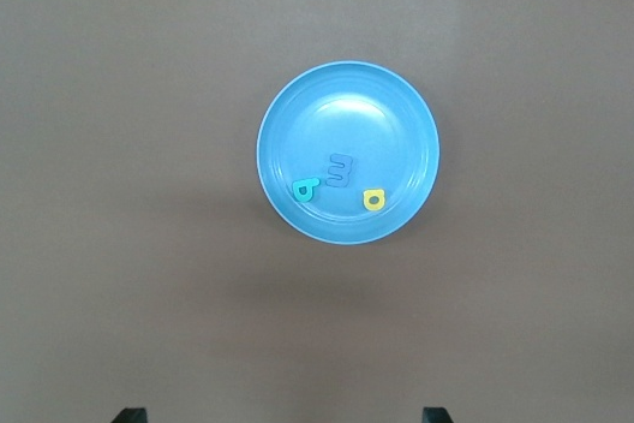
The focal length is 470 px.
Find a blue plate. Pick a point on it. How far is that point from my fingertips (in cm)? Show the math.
Where the fingertips would meet: pixel (286, 418), depth ≈ 16.4 cm
Blue plate: pixel (348, 105), depth ≈ 50.7 cm
Ahead = object depth − fingertip depth = 50.7 − 16.4 = 34.3 cm
Right of the fingertips ≈ 4.6 cm
Down from the fingertips ≈ -21.1 cm
Total distance = √(ahead² + right² + down²) = √(34.3² + 4.6² + (-21.1)²) = 40.5 cm
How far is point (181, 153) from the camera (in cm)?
53.1
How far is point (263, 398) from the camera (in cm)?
62.5
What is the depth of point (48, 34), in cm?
49.6
